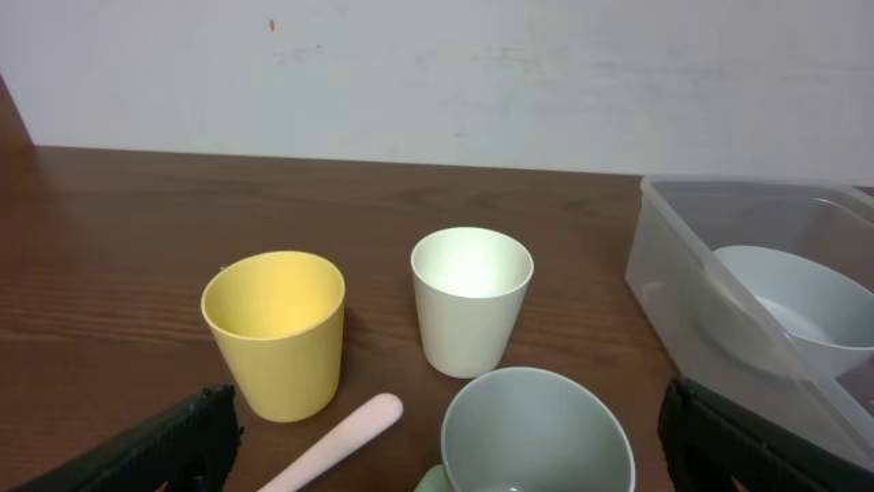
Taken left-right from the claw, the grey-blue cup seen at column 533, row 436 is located forty-seven millimetres right.
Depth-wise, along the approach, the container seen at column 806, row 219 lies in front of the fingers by two hundred eighty-one millimetres.
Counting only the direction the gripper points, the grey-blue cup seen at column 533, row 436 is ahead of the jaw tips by eighty-five millimetres.
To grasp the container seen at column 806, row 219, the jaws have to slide right.
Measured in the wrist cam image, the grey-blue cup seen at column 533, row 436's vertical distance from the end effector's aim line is one hundred nine millimetres down.
